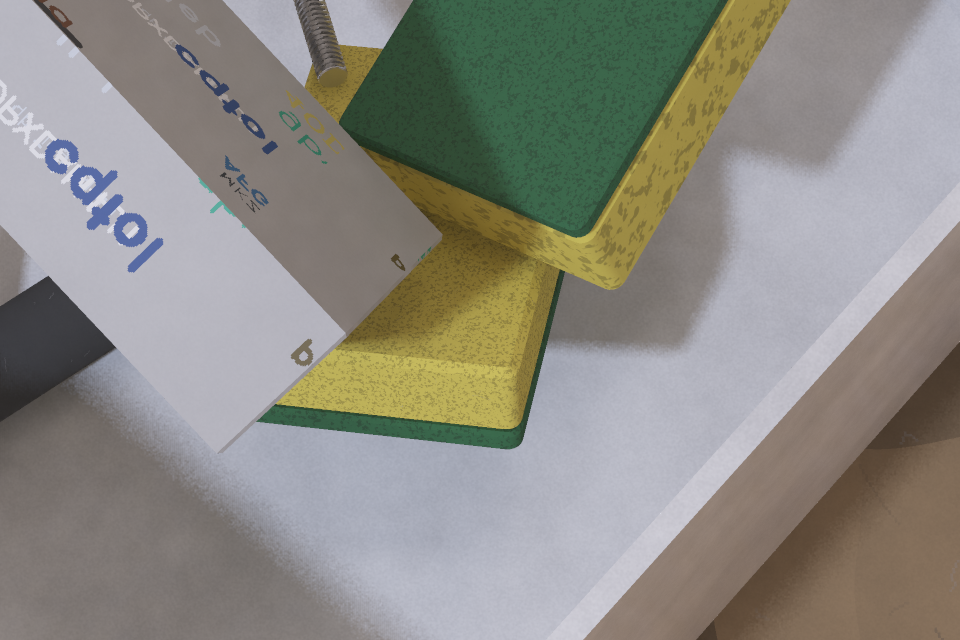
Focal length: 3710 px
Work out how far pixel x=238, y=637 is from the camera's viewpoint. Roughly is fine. The distance from the camera to pixel x=238, y=637 comes out to 94 centimetres.
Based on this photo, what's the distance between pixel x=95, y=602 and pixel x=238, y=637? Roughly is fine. The distance separating pixel x=95, y=602 and pixel x=238, y=637 is roughly 4 centimetres.
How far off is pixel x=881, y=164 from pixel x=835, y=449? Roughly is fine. Pixel x=881, y=164 lies at a distance from pixel x=835, y=449 of about 11 centimetres.
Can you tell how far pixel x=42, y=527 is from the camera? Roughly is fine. The camera is separated from pixel x=42, y=527 by 95 centimetres.
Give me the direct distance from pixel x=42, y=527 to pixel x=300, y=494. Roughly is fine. The segment joining pixel x=42, y=527 and pixel x=300, y=494 has a length of 7 centimetres.
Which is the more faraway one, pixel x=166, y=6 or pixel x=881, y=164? Of pixel x=166, y=6 and pixel x=881, y=164, the camera is farther from pixel x=881, y=164.
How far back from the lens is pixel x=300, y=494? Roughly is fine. The z-distance from the camera to pixel x=300, y=494 is 96 centimetres.
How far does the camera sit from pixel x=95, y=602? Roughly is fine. Along the camera's viewing axis, pixel x=95, y=602 is 94 centimetres out.
